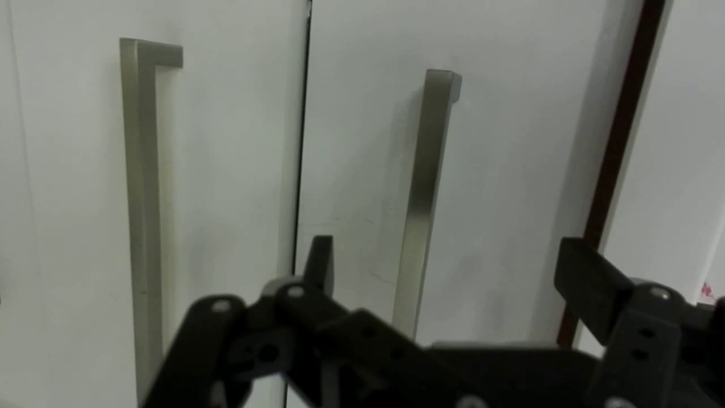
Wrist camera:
Tell me the distance from the viewpoint to the spot at pixel (616,143).
190 mm
For this image, determine the depth of the metal bar handle at (421,204).
208 mm
Is the spot at pixel (133,229) less than 200 mm away from where the picture was taken? True or false?
false
how far the spot at pixel (370,301) from the metal bar handle at (421,204)
88 mm
what depth is the spot at pixel (166,162) at
286 mm
